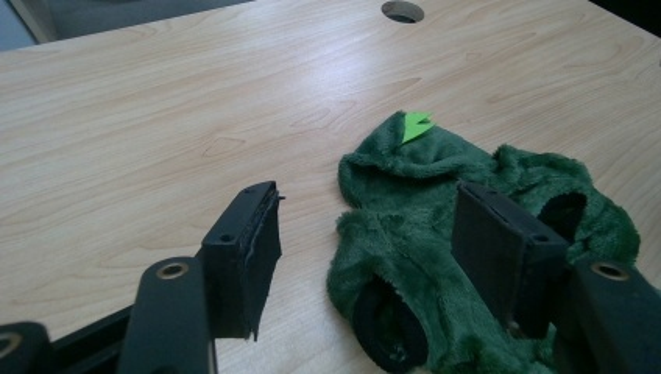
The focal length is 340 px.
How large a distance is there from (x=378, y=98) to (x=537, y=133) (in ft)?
0.445

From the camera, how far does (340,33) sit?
34.6cm

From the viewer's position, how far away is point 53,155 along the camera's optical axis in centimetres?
23.2

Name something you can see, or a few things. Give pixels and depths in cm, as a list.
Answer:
- garment (421, 211): 20.6 cm

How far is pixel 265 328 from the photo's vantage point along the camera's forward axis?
7.02 inches

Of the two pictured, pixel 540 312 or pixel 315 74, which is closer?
pixel 540 312

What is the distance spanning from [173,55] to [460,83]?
263 millimetres

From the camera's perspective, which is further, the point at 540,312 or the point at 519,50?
the point at 519,50

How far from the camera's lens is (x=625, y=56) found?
0.360m

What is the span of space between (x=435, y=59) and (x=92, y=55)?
1.033 feet

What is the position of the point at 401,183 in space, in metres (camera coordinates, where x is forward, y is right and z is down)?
(0.231, 0.048, -0.003)

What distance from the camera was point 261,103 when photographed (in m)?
0.276

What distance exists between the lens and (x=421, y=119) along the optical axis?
24.6 centimetres

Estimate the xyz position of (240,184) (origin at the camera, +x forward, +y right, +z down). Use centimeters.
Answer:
(22.9, -6.1, -0.2)

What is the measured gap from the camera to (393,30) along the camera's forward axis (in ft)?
1.168

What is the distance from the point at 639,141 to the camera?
0.285 m

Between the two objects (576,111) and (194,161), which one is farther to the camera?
(576,111)
